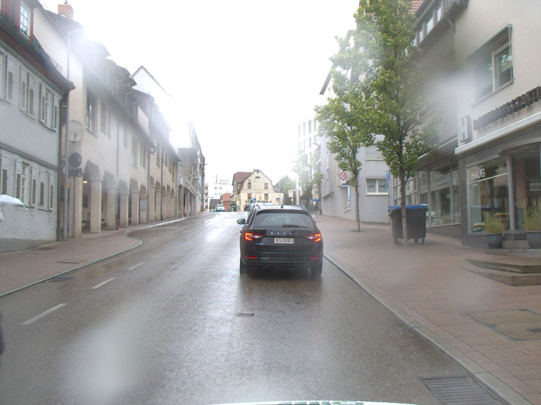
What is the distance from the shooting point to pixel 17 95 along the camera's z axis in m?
17.9

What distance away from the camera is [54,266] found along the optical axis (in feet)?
46.3

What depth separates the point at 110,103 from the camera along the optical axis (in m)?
30.4

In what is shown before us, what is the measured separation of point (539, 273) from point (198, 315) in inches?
249

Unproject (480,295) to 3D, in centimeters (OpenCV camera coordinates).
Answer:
(341, 144, 875)

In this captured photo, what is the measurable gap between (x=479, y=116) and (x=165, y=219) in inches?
1576

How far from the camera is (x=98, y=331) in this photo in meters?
6.72

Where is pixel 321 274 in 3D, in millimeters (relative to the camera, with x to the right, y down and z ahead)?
(1011, 1363, 10809)

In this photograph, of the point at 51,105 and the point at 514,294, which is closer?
the point at 514,294

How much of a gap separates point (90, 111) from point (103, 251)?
34.3 ft

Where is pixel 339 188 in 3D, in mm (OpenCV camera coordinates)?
(6700, -1260, 52610)

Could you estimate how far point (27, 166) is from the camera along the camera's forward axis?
748 inches

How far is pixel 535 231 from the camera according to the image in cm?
1244

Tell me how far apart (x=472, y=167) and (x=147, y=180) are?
29.6m

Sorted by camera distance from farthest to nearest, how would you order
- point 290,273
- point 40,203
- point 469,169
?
point 40,203, point 469,169, point 290,273

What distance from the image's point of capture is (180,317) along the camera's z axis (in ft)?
24.0

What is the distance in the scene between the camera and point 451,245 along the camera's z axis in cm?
1734

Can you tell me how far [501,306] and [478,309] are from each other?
0.43 meters

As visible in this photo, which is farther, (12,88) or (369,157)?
(369,157)

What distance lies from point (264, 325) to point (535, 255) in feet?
21.6

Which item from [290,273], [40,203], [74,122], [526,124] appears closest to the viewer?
[290,273]

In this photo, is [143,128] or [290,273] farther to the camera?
[143,128]

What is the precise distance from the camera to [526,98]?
13633mm
